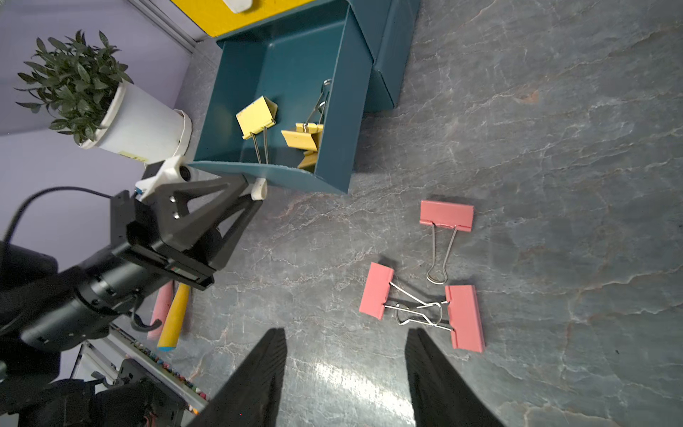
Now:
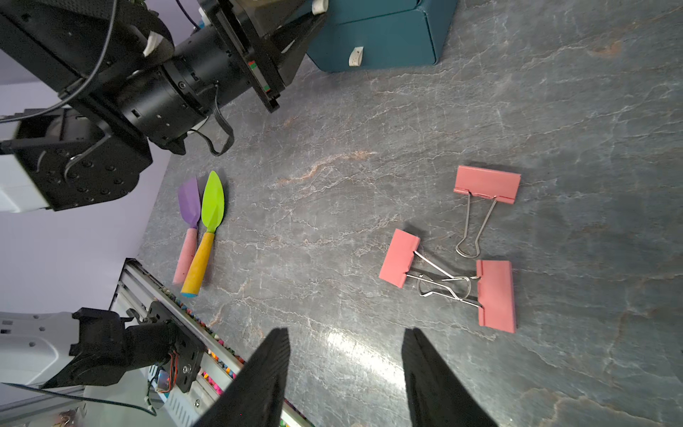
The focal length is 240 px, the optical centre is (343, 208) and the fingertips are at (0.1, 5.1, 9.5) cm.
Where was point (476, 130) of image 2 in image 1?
[433, 167]
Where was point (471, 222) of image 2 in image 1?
[437, 250]
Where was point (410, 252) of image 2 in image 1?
[386, 284]
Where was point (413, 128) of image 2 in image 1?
[380, 166]
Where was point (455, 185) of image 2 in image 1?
[421, 218]
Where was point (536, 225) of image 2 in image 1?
[491, 249]
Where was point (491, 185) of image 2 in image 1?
[450, 217]
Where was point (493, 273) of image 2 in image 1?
[460, 296]
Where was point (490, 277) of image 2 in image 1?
[458, 301]
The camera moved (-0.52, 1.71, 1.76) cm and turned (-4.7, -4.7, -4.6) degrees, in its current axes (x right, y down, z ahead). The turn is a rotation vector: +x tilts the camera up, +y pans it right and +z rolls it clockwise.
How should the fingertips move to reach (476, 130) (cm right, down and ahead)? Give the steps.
In image 1: (433, 167)
Lens distortion: small, but non-square pixels can throw off triangulation
Depth ≈ 24.6 cm
Right of the camera ≈ 13.6 cm
Down from the camera ≈ -7.4 cm
From the fingertips = (right, down, depth) - fingertips = (13.6, -7.4, 24.6) - (0.1, 5.1, 9.5) = (13.5, -12.5, 15.1) cm
Between the fingers? no
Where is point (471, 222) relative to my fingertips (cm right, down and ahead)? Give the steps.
In image 1: (437, 250)
Lens distortion: small, but non-square pixels can throw off triangulation
Depth ≈ 23.0 cm
Right of the camera = (x - centre x) × depth / focal length = (471 - 343) × 23.0 / 240 = 12.3 cm
Down from the camera = (y - centre y) × depth / focal length = (222 - 208) × 23.0 / 240 = 1.3 cm
From the fingertips = (right, down, depth) - fingertips = (12.3, 1.3, 23.0) - (0.1, 5.1, 9.5) = (12.2, -3.8, 13.5) cm
Between the fingers? no
